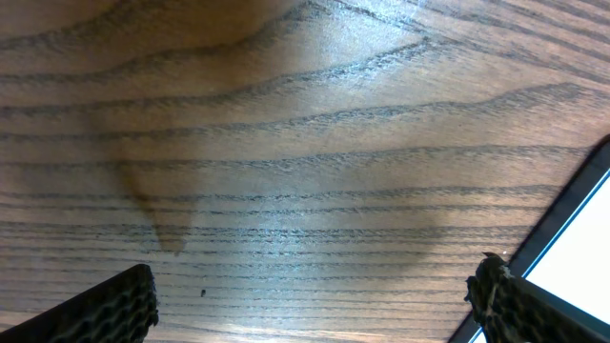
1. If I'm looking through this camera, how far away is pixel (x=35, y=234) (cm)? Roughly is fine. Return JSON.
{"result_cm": 10}
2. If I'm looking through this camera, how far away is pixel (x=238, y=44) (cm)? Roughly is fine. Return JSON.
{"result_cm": 8}
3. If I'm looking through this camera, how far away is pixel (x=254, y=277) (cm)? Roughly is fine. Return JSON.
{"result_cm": 12}
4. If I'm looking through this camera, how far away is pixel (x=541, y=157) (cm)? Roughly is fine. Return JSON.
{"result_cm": 11}
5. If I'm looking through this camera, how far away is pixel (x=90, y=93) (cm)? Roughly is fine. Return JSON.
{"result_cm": 8}
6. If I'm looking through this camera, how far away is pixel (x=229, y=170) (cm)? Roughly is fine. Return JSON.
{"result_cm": 10}
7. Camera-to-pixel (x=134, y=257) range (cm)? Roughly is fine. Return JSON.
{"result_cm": 11}
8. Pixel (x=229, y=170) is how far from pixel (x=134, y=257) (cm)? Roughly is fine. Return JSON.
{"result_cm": 5}
